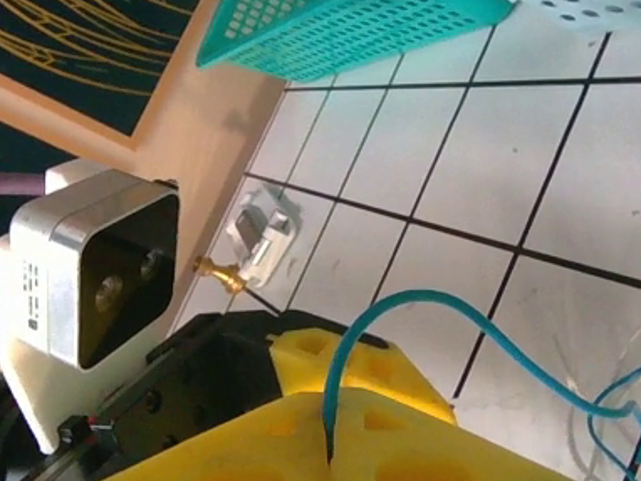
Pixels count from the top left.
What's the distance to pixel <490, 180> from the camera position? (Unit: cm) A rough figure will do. 39 centimetres
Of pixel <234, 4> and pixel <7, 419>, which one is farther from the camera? pixel <234, 4>
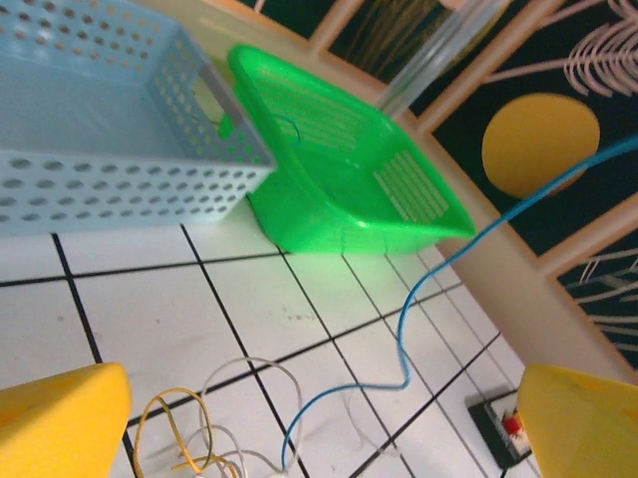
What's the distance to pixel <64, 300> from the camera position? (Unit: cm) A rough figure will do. 24 centimetres
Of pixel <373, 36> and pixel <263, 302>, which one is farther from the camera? pixel <373, 36>
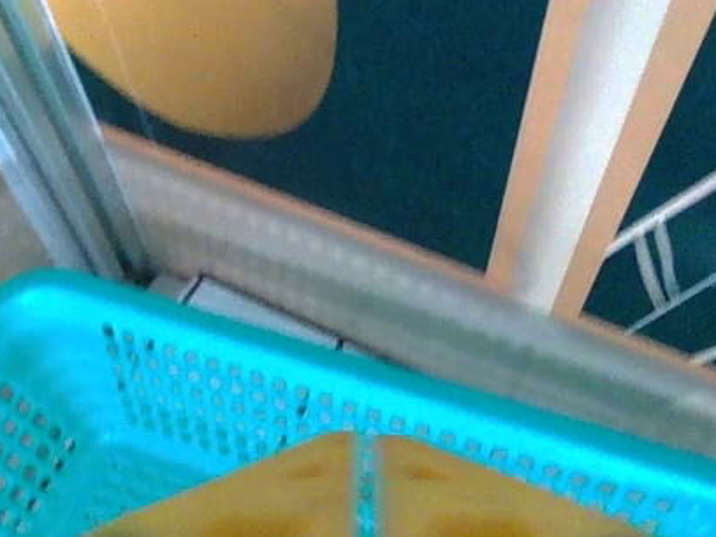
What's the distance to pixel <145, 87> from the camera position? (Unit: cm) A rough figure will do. 32 centimetres
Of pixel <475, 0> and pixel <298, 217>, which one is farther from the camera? pixel <298, 217>
